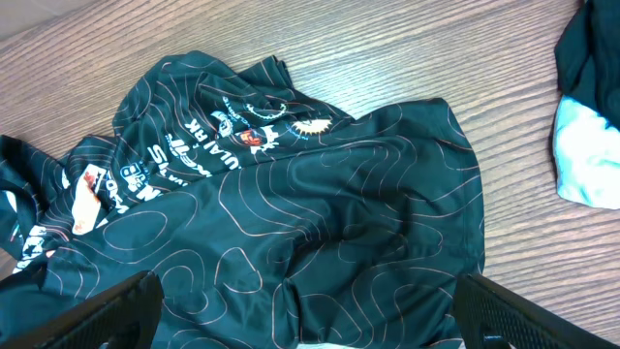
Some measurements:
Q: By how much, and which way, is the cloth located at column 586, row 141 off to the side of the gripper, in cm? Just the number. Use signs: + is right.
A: 24.1
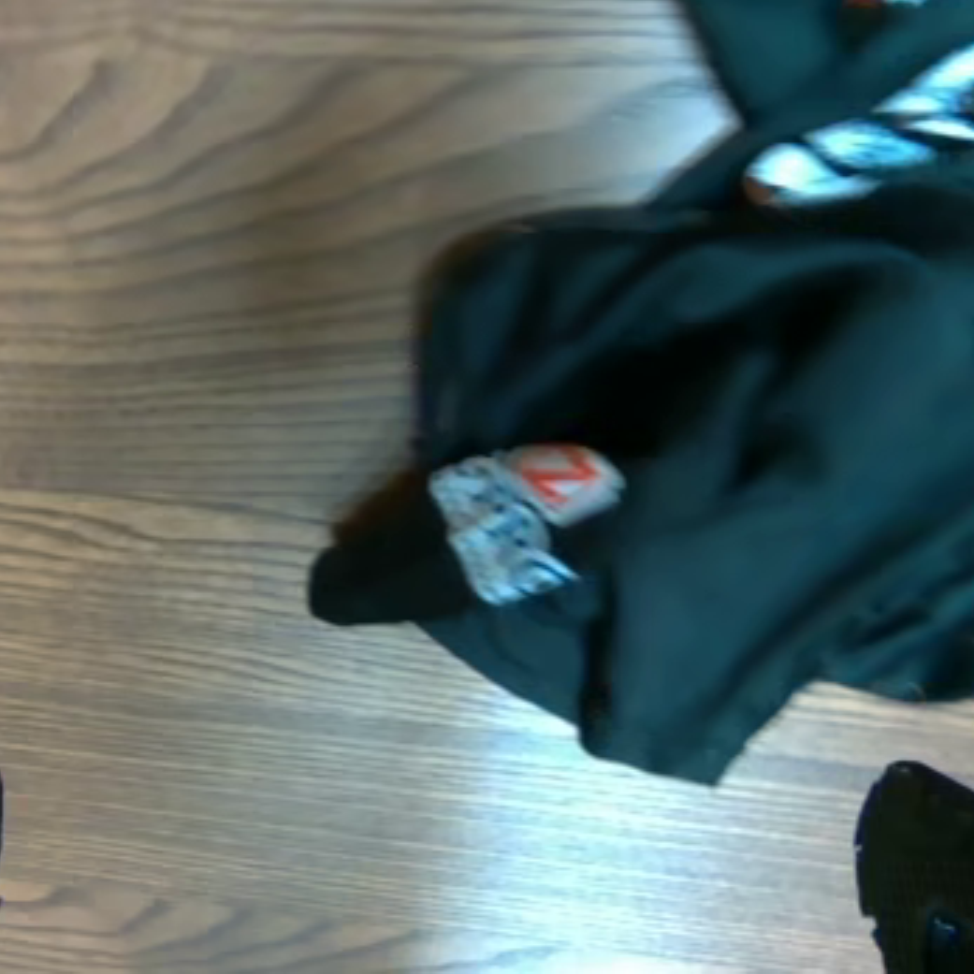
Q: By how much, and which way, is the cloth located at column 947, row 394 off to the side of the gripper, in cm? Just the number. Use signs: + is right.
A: 11.2
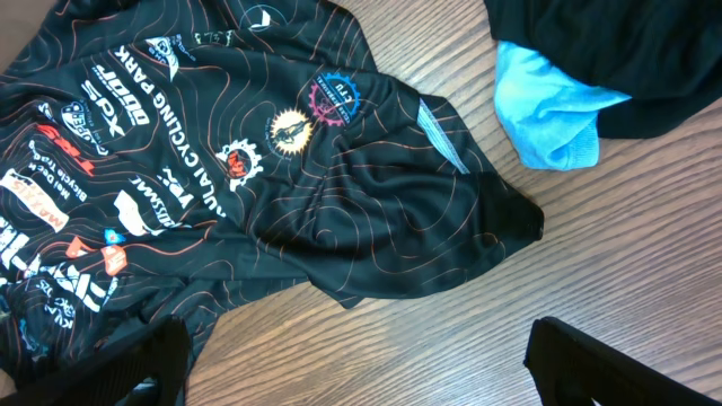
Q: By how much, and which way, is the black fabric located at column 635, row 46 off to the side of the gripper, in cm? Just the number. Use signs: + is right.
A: 15.2
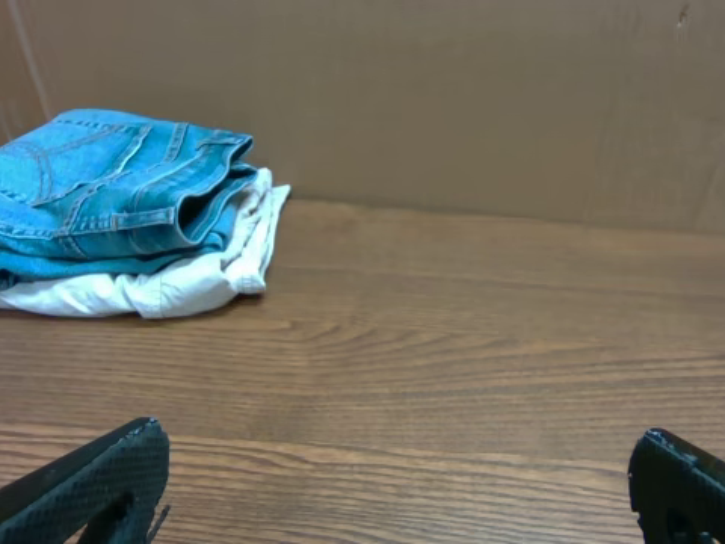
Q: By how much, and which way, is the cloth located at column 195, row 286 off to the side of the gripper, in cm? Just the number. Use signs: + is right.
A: -16.0
